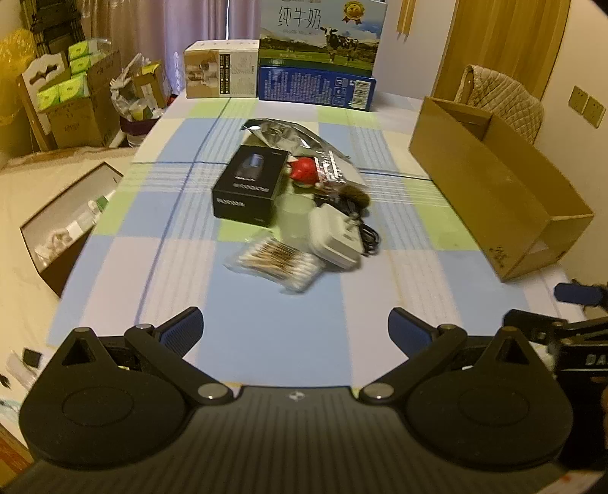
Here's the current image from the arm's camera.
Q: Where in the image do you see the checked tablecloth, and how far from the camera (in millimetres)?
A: (266, 312), 286 millimeters
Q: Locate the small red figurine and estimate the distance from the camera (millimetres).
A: (304, 171), 396 millimeters
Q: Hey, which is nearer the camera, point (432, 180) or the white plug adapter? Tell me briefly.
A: That's the white plug adapter.
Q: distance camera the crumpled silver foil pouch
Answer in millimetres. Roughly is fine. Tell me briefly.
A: It's roughly 464 millimeters from the lens.
